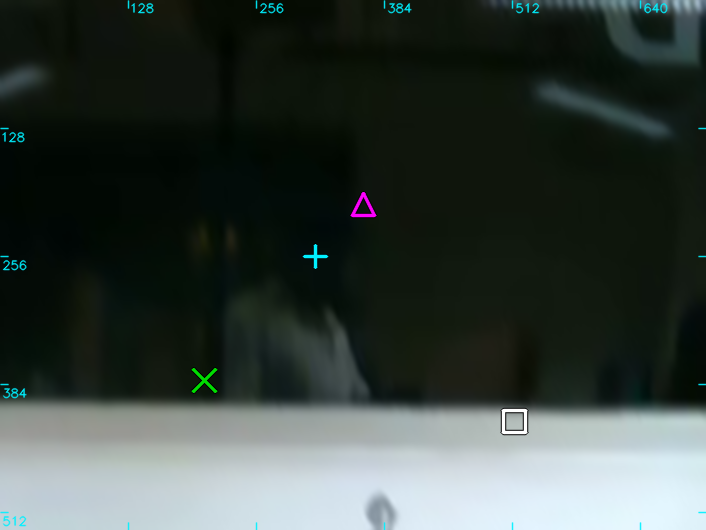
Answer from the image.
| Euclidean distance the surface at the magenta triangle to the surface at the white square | 6.3 inches |
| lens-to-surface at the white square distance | 25.6 inches |
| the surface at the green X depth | 26.7 inches |
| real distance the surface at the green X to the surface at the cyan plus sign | 3.9 inches |
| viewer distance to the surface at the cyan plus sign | 27.0 inches |
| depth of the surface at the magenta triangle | 27.1 inches |
